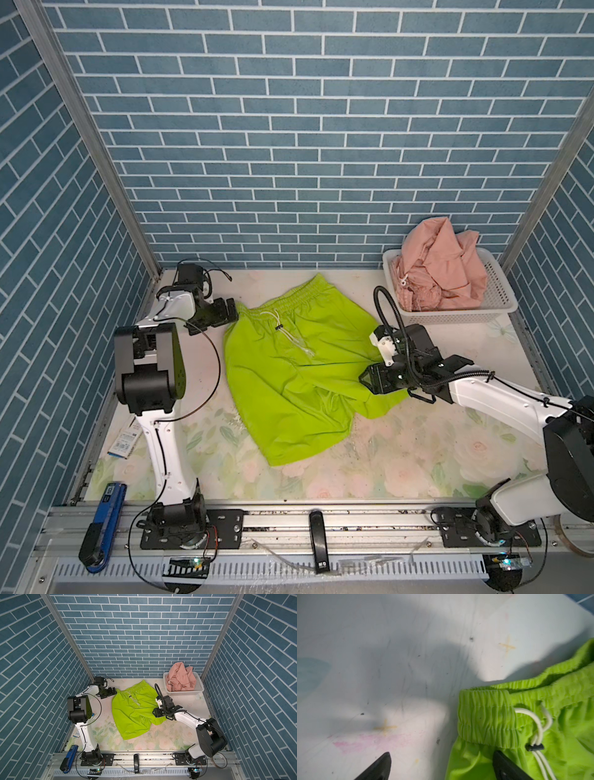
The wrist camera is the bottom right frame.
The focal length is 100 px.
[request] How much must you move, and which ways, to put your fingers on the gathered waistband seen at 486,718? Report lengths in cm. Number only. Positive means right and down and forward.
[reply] (4.6, -2.2, 2.1)
